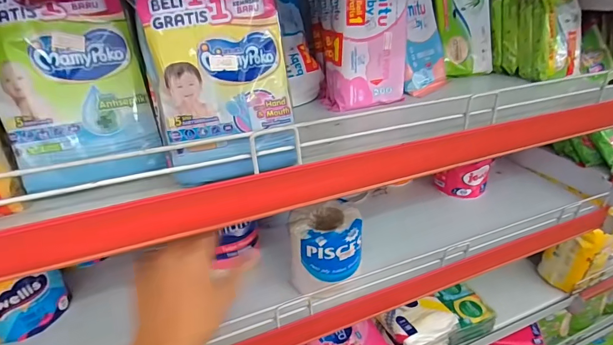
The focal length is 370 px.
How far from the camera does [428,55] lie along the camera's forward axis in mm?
576

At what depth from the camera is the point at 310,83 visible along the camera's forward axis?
528 millimetres

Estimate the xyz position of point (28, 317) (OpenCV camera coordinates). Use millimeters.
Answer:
(-311, 163, 454)

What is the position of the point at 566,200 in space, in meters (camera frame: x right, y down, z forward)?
(0.477, 0.051, 0.640)

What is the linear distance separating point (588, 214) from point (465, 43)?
1.224 ft

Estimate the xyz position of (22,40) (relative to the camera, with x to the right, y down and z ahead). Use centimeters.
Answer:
(-20.8, -9.7, 30.1)

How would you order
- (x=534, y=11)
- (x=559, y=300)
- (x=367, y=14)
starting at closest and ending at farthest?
(x=367, y=14) < (x=534, y=11) < (x=559, y=300)

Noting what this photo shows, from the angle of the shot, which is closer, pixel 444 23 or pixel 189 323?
pixel 189 323

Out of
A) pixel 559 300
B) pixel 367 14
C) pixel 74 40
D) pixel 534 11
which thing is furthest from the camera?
pixel 559 300

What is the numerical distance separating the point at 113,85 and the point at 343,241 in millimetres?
273

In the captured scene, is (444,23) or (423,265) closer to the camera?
(423,265)

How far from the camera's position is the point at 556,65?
56.2cm

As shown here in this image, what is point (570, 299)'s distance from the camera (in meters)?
0.681

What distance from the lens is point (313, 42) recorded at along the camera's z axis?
0.555 meters

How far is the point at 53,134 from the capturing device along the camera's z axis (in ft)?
1.040

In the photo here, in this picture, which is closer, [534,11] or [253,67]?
[253,67]

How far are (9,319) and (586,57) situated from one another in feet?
3.038

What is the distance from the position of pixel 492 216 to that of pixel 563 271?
0.537 feet

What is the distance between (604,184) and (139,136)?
70.1 centimetres

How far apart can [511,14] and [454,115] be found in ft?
1.151

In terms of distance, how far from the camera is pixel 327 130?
461 millimetres

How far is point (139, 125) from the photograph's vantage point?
347 mm

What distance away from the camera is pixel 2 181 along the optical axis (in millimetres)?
309
